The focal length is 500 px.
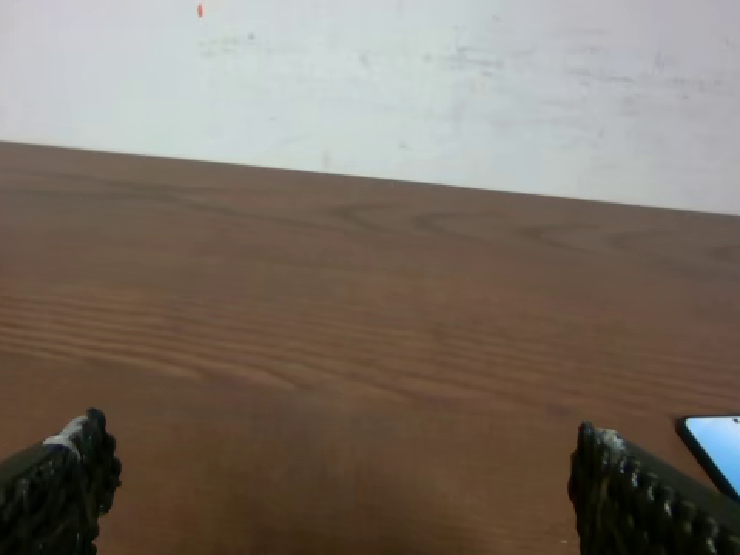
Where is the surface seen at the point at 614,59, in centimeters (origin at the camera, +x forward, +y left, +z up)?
(53.2, -25.5, 22.8)

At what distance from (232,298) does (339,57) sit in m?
0.303

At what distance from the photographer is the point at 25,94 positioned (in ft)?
1.874

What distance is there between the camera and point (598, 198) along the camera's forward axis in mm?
618

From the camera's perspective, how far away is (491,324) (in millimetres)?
396

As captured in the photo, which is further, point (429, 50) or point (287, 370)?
point (429, 50)

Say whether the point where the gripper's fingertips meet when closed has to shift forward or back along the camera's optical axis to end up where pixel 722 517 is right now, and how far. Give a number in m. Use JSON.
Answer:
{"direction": "back", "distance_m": 0.028}

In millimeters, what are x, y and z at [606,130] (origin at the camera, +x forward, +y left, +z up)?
(572, -265, 165)

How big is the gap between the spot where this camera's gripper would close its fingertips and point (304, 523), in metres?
0.177

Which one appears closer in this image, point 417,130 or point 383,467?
point 383,467

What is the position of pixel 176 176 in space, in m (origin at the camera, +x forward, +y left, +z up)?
(0.566, 0.223, 0.116)

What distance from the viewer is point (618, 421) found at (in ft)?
1.065

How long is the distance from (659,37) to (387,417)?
0.485 meters

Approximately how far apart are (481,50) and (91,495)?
0.546 metres

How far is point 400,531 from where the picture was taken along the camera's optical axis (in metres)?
0.248

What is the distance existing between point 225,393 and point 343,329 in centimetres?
10.0

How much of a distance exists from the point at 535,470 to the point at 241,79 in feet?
1.596

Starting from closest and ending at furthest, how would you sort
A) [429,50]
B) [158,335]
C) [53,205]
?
[158,335]
[53,205]
[429,50]

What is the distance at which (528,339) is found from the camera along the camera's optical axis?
0.384m

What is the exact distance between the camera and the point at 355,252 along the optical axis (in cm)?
46.6

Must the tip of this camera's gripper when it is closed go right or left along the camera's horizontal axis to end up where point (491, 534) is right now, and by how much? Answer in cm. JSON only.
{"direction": "right", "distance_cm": 6.5}

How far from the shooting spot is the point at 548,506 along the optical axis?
269 mm

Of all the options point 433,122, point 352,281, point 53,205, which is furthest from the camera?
point 433,122

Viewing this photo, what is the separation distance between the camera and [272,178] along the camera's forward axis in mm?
586

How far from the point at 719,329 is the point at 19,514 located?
0.486m

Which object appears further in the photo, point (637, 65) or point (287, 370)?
point (637, 65)

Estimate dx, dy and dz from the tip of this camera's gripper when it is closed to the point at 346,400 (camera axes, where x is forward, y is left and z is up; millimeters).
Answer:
(220, 10, -43)
